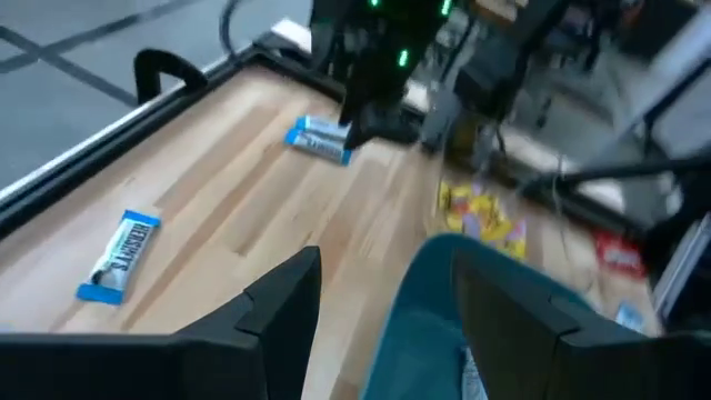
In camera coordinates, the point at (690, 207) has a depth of 53.4 centimetres.
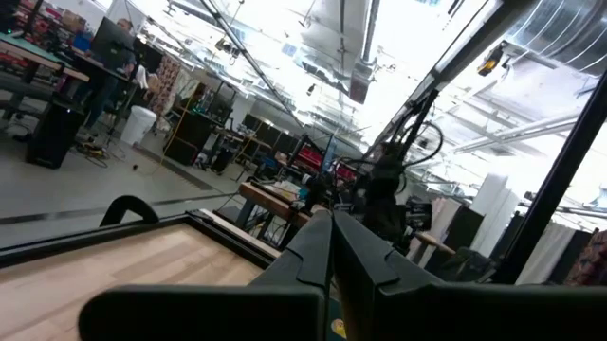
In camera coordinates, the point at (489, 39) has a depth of 213.4 centimetres.
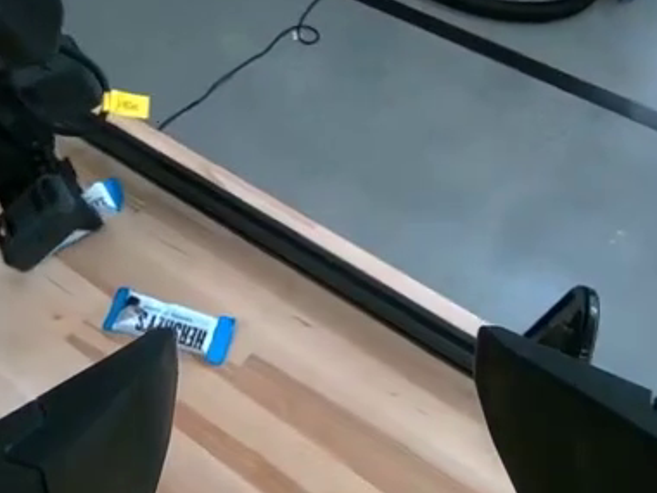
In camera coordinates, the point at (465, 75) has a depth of 175.2 centimetres.
